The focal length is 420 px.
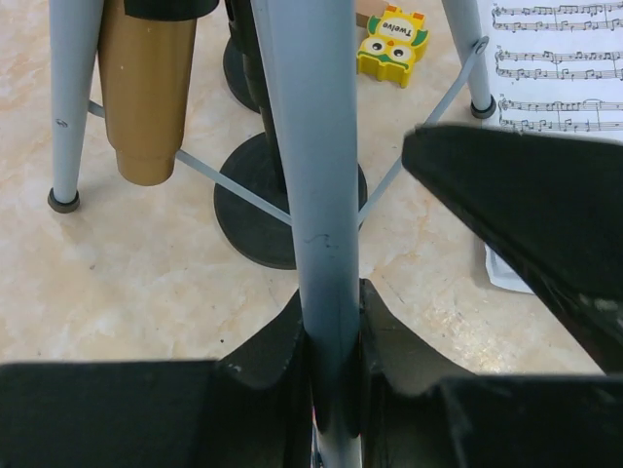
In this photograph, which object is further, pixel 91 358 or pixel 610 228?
pixel 91 358

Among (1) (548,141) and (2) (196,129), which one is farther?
(2) (196,129)

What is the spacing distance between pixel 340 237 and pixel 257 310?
0.725 ft

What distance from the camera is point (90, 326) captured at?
0.959 ft

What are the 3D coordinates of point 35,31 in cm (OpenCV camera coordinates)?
(-25.4, -18.6, 40.0)

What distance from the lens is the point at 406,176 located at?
323 mm

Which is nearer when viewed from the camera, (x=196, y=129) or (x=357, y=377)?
(x=357, y=377)

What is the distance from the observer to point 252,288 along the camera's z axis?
0.30m

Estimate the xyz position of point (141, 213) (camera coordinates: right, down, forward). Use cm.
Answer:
(-12.7, -1.6, 32.3)

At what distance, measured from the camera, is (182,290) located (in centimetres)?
29.8

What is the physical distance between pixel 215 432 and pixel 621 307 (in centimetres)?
7.6

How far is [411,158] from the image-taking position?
10.0cm

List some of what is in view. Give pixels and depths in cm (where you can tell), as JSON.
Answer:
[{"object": "black round holder", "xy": [252, 232], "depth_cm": 29.5}, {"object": "gold microphone", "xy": [144, 88]}]

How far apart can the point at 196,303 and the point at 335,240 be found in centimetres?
23.5

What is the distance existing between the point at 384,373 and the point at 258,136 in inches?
11.08

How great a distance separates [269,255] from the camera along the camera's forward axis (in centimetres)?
29.0

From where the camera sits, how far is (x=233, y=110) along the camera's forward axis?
355mm

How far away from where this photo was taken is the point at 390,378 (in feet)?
0.21
